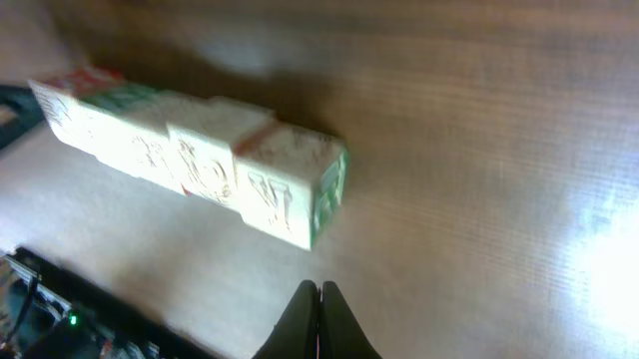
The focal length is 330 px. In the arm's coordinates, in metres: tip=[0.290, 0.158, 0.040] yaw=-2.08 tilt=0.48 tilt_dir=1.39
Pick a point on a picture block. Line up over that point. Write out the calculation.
Picture block: at (292, 166)
Where the gripper would land: (371, 204)
Error right in the picture: about -0.020 m
Error up in the picture: about 0.026 m
Picture right, in the arm's axes = (cos(yaw), sin(yaw)) = (cos(-2.08), sin(-2.08)) = (-0.487, -0.873)
Picture up, in the arm's axes = (-sin(yaw), cos(yaw)) = (0.873, -0.487)
Move = error right * picture right + error up * picture up = -0.020 * (-0.487, -0.873) + 0.026 * (0.873, -0.487) = (0.032, 0.005) m
Target = tip + move = (0.290, 0.158) + (0.032, 0.005) = (0.322, 0.163) m
Distance to move = sqrt(0.032^2 + 0.005^2) = 0.032 m
Lined up to begin with (within 0.02 m)? 0.032 >= 0.02, so no
